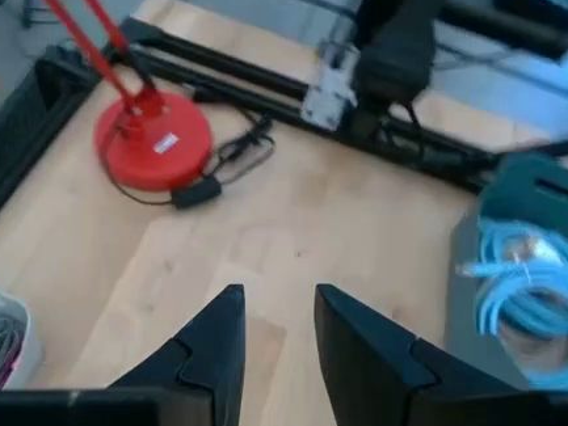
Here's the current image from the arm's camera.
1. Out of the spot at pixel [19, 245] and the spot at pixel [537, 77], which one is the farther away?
The spot at pixel [537, 77]
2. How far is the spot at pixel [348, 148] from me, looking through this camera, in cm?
~62.1 cm
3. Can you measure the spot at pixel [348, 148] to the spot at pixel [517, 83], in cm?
~201.5 cm
